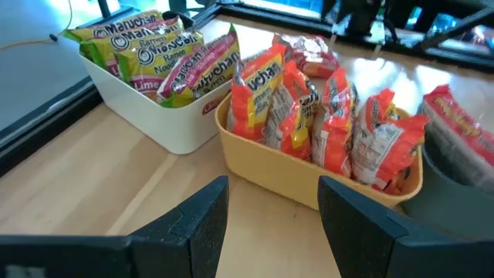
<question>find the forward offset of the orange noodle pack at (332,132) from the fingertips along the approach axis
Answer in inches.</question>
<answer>4.0</answer>
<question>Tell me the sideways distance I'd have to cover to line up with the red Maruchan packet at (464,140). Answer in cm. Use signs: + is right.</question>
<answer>+18.8</answer>
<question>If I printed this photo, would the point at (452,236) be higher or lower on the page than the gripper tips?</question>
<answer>lower</answer>
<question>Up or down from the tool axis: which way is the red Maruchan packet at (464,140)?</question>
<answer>down</answer>
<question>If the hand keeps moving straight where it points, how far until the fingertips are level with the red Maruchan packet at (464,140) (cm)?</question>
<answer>11.9</answer>
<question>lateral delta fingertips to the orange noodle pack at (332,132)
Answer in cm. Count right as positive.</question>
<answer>+5.9</answer>
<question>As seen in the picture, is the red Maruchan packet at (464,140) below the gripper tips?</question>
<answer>no</answer>
